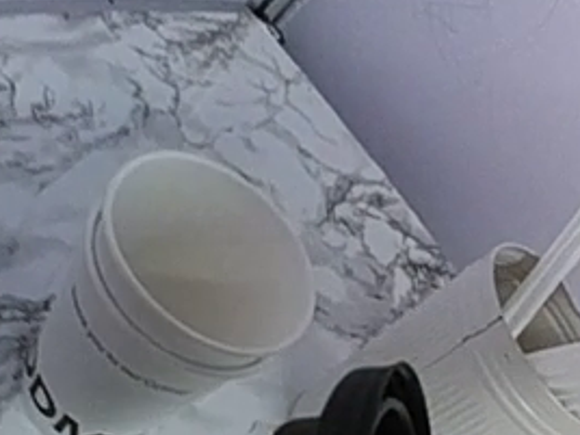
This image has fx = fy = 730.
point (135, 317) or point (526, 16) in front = point (135, 317)
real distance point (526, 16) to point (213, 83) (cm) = 29.2
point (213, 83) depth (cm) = 57.9
